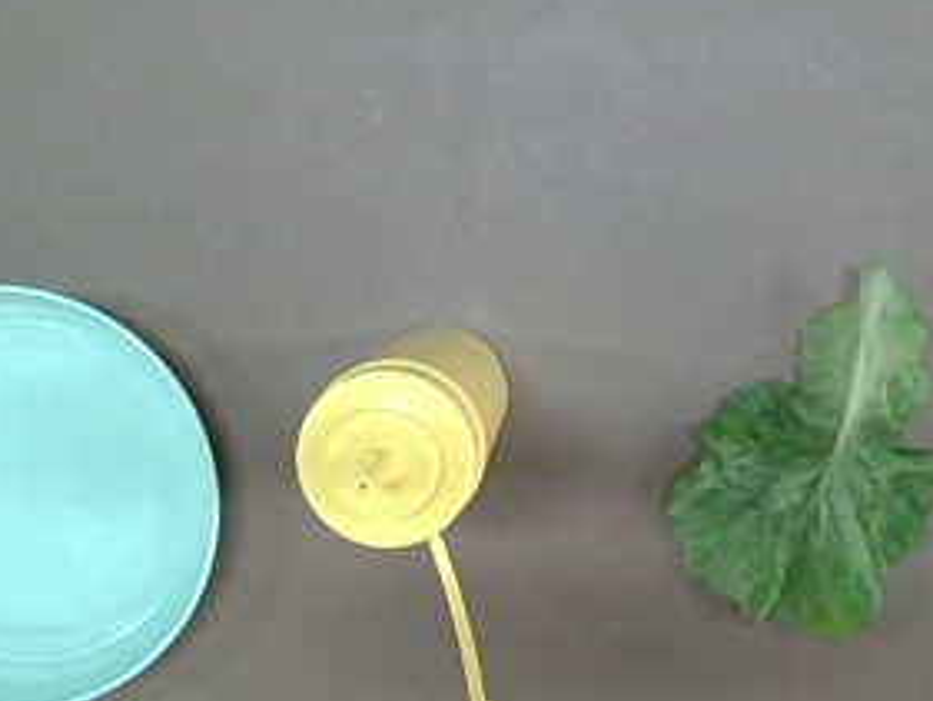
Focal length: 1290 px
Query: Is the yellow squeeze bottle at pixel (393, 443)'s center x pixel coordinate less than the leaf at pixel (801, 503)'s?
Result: Yes
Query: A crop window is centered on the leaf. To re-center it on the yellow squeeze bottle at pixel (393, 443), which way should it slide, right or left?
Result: Left
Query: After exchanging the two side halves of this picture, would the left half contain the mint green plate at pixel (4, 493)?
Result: No
